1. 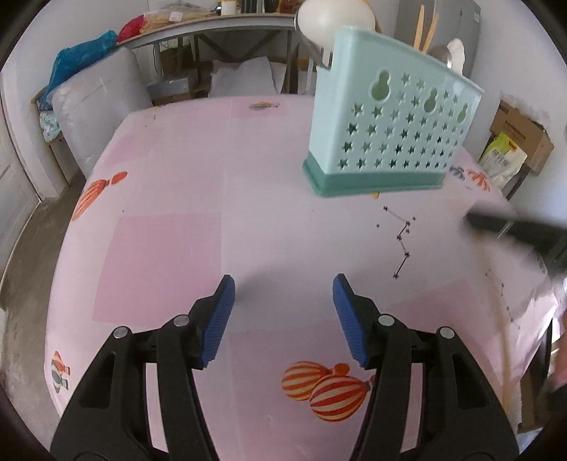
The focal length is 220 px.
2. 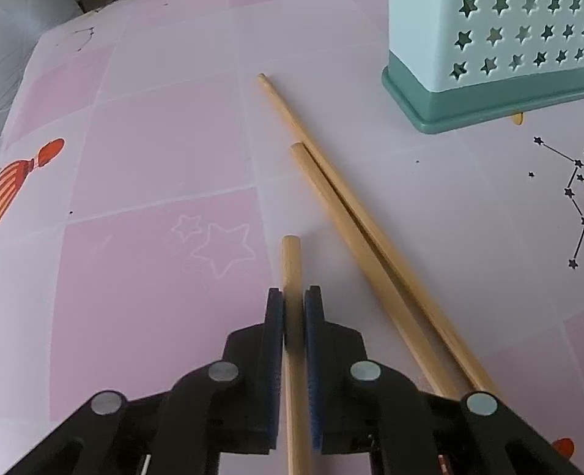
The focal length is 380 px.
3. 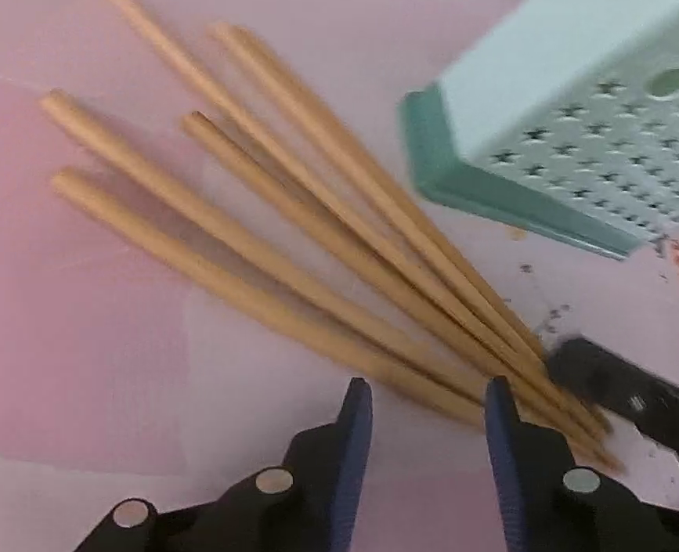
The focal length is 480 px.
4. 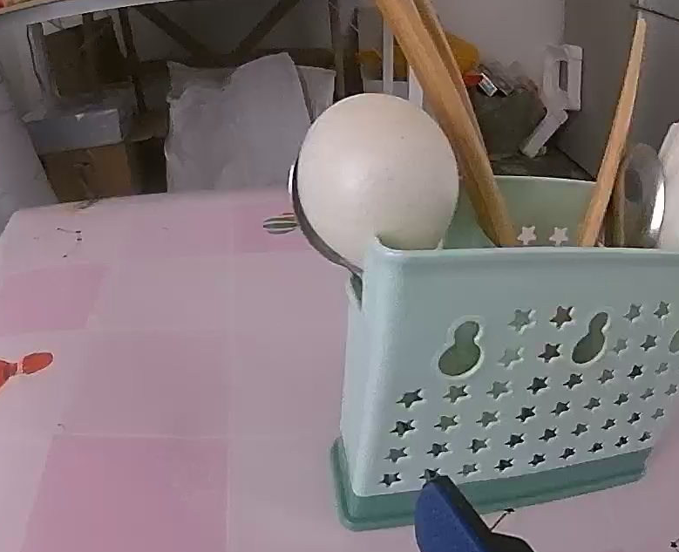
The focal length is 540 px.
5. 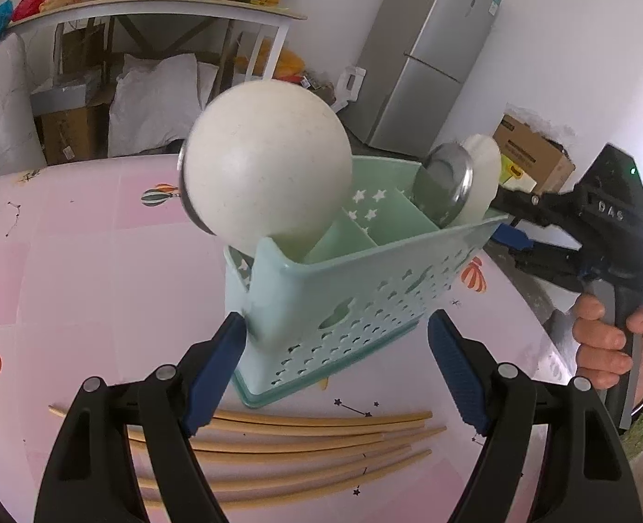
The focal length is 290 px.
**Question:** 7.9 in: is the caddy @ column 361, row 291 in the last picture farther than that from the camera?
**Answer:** no

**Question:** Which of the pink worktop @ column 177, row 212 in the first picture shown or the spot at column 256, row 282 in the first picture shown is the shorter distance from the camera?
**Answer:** the spot at column 256, row 282 in the first picture shown

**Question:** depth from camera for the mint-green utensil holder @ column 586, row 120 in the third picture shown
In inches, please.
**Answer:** ~6 in

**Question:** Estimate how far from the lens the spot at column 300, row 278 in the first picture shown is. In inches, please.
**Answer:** ~5 in

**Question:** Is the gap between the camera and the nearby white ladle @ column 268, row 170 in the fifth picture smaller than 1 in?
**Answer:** no

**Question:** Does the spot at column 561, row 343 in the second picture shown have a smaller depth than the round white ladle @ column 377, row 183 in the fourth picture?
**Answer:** yes

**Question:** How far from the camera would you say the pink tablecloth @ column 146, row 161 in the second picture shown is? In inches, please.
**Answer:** ~7 in

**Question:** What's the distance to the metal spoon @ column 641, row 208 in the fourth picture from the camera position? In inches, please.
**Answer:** ~8 in

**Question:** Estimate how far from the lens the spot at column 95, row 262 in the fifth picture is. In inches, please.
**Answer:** ~8 in

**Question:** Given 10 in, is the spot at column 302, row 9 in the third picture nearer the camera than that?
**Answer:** yes

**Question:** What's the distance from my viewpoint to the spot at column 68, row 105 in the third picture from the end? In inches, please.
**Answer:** ~5 in

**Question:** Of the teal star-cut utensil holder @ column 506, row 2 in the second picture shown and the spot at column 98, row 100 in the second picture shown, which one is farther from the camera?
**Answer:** the spot at column 98, row 100 in the second picture shown

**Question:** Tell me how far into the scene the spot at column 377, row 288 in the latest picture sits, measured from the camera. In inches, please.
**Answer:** ~5 in

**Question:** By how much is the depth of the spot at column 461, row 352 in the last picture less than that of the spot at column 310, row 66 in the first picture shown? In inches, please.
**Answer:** 43 in

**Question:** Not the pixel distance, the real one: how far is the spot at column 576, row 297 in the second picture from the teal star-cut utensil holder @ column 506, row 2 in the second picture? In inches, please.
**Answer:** ~5 in

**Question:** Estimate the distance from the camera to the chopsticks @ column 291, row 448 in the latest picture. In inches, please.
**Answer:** ~6 in

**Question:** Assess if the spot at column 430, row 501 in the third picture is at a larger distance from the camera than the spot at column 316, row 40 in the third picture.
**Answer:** no

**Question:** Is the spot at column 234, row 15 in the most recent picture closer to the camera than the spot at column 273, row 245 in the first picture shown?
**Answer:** no

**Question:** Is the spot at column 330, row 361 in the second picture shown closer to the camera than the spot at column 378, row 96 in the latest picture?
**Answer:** yes

